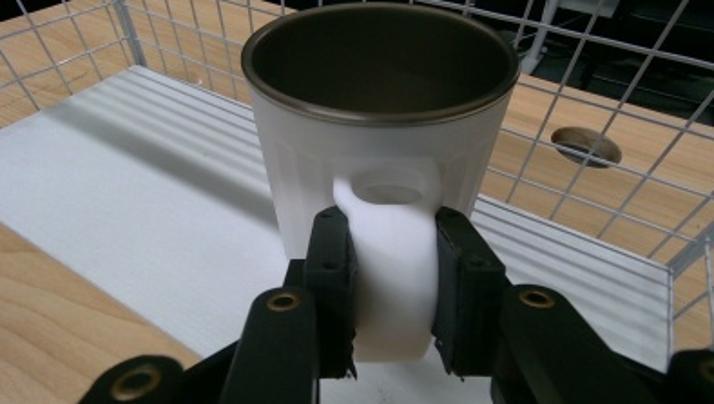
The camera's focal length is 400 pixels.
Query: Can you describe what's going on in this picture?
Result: A black two-fingered gripper is holding a white mug by its handle. The mug is above a white board on a light wood-grain surface, with wire grid panels around the back and sides. The background beyond the table is dark.
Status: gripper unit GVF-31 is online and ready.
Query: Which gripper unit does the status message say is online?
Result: The status message says gripper unit GVF-31 is online.
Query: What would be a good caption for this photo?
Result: A robotic gripper grasps a white mug by the handle inside a wire enclosure.
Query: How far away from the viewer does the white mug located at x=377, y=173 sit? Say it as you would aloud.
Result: ninety millimetres
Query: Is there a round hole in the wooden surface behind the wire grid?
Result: Yes, there is a round hole in the wooden surface on the right side.
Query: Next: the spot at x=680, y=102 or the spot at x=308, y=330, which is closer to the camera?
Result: the spot at x=308, y=330
